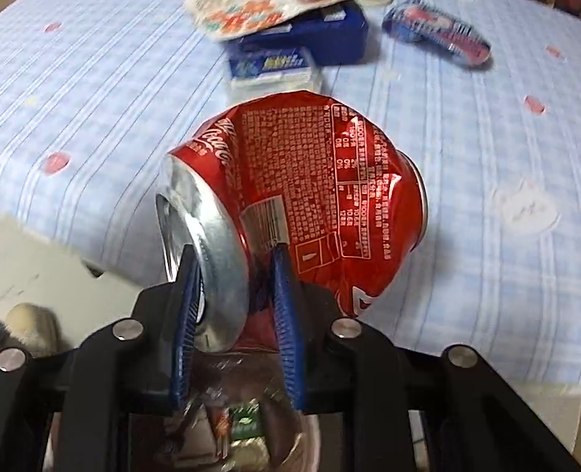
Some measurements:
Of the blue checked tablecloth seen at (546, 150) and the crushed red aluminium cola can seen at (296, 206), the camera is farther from the blue checked tablecloth.
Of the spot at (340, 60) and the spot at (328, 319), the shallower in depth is the spot at (328, 319).
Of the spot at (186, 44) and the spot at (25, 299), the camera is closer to the spot at (186, 44).
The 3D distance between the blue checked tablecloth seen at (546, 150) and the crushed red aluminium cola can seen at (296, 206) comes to 30 centimeters.
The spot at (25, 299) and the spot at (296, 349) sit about 86 centimeters from each other.
